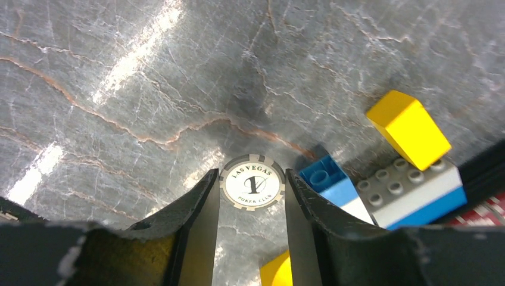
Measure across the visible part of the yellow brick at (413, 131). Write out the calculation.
True size ≈ 5.6 cm
Endpoints: (383, 98), (437, 159)
Size in pixels = √((437 - 383)² + (159 - 98)²) = 81 px
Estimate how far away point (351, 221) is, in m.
0.075
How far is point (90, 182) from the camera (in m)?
0.174
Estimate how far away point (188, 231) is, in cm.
6.8
